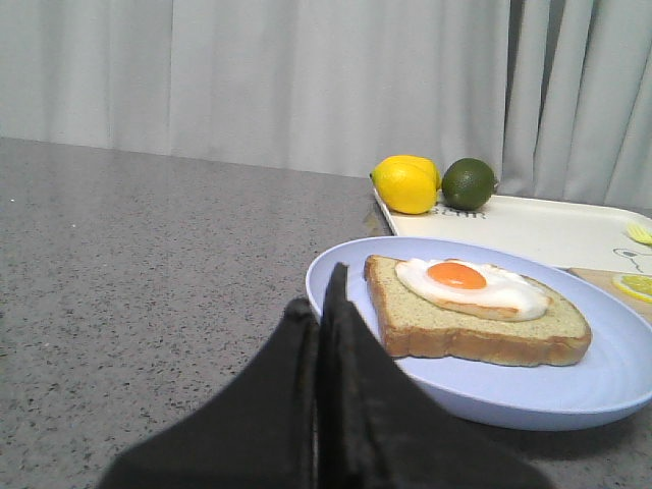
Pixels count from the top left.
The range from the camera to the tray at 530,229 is 614 mm.
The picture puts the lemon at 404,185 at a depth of 585 mm.
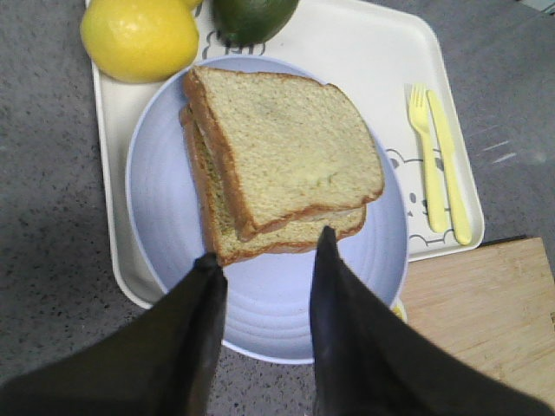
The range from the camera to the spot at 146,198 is 255 mm.
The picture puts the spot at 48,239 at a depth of 251 mm.
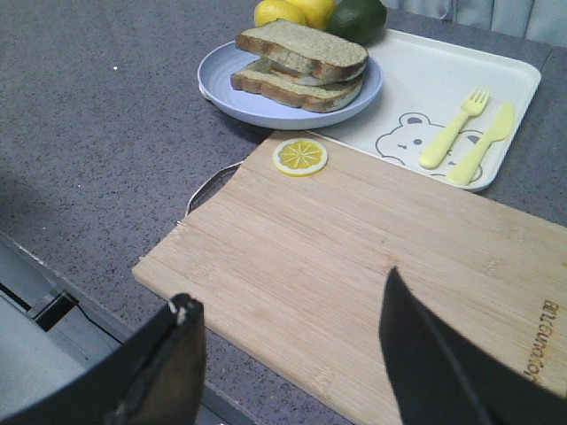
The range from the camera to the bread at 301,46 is 513 mm.
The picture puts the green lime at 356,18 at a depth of 600 mm.
